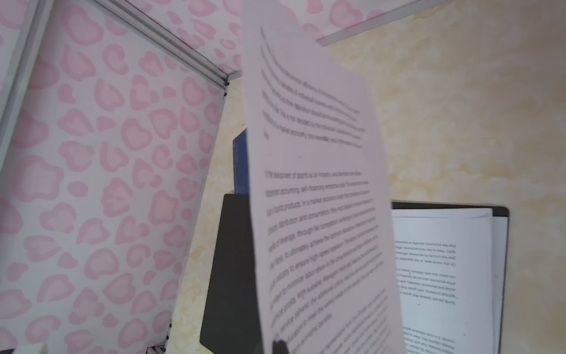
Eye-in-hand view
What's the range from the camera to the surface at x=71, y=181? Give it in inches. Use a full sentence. The estimated depth of the surface at x=71, y=181 from the camera is 22.1 inches.
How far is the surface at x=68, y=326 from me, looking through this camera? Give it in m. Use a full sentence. The surface at x=68, y=326 sits 0.552 meters from the camera.
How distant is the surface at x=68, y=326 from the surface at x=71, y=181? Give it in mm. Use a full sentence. The surface at x=71, y=181 and the surface at x=68, y=326 sit about 302 millimeters from each other.
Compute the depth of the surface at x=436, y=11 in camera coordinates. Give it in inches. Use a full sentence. Along the camera's viewing axis, the surface at x=436, y=11 is 16.1 inches out.
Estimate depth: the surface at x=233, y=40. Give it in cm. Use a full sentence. Relative to the camera, the surface at x=233, y=40 sits at a depth of 64.6 centimeters.
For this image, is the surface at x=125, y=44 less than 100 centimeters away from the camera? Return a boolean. true
